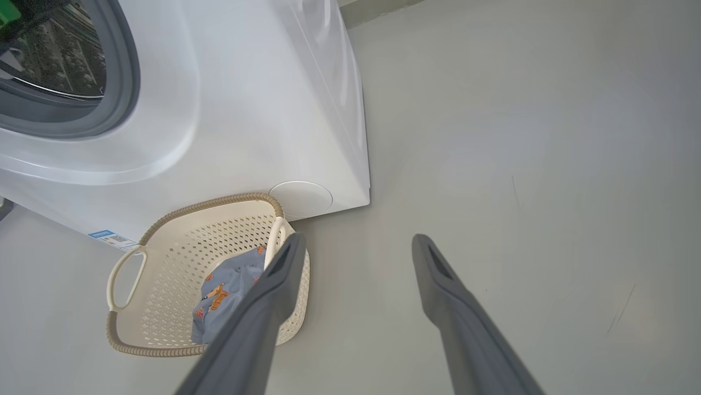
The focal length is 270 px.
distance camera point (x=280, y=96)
~28.7 centimetres

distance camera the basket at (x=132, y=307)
~40.5 centimetres

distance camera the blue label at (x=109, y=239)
~53.6 centimetres

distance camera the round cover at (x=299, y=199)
~44.5 centimetres

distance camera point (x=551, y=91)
~47.0 centimetres

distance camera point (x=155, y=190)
~41.0 centimetres

